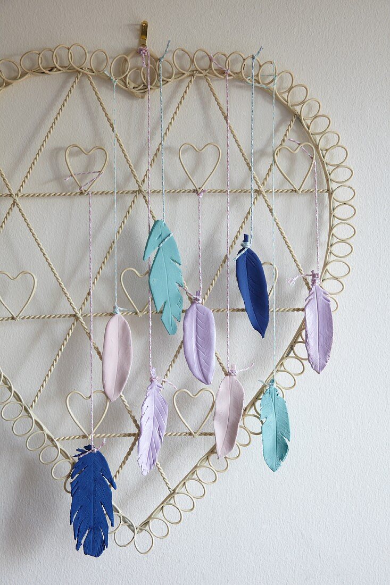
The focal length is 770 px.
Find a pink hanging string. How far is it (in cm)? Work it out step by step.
Position in the image: (145, 53)
Opposite edges: (145, 47), (152, 379)
Span in pixels = sqrt((152 - 145)^2 + (379 - 47)^2) = 332 px
True span: about 24.2 cm
Distance from the camera = focal length * true span / span in pixels = 770 * 24.2 / 332 = 56.1 cm
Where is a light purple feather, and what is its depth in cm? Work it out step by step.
Position in the image: (318, 326)
Opposite edges: (314, 272), (320, 373)
Span in pixels = sqrt((320 - 314)^2 + (373 - 272)^2) = 101 px
True span: about 7.4 cm
Distance from the camera = focal length * true span / span in pixels = 770 * 7.4 / 101 = 56.4 cm
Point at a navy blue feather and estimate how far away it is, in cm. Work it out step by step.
Position in the image: (91, 501)
Opposite edges: (89, 444), (92, 556)
Span in pixels = sqrt((92 - 89)^2 + (556 - 444)^2) = 112 px
True span: about 8.0 cm
Distance from the camera = focal length * true span / span in pixels = 770 * 8.0 / 112 = 55.0 cm
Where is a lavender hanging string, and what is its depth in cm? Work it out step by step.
Position in the image: (229, 368)
Opposite edges: (210, 55), (232, 373)
Span in pixels = sqrt((232 - 210)^2 + (373 - 55)^2) = 319 px
True span: about 23.3 cm
Distance from the camera = focal length * true span / span in pixels = 770 * 23.3 / 319 = 56.2 cm
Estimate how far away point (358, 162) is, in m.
0.590
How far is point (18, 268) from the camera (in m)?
0.568
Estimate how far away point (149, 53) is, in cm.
56.0
